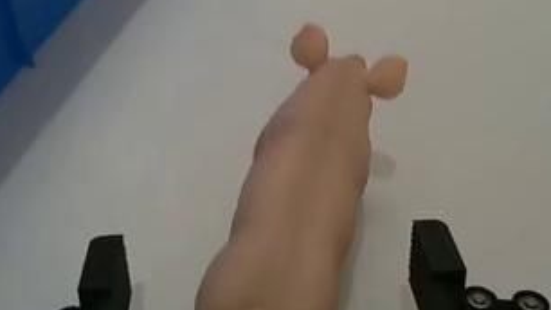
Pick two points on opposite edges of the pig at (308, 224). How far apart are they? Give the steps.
True span ≈ 2.7 cm
Endpoints: (238, 198), (353, 241)
Span in pixels = √((353 − 238)² + (241 − 198)²) = 123 px
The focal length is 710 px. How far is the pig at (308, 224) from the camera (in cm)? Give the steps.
Distance from the camera = focal length × true span ÷ span in pixels = 710 × 2.7 ÷ 123 = 15.6 cm
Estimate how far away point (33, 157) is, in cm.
20.3
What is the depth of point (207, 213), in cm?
19.8
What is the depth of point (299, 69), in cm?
23.3
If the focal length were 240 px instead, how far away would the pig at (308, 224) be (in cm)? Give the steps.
Distance from the camera = focal length × true span ÷ span in pixels = 240 × 2.7 ÷ 123 = 5.3 cm
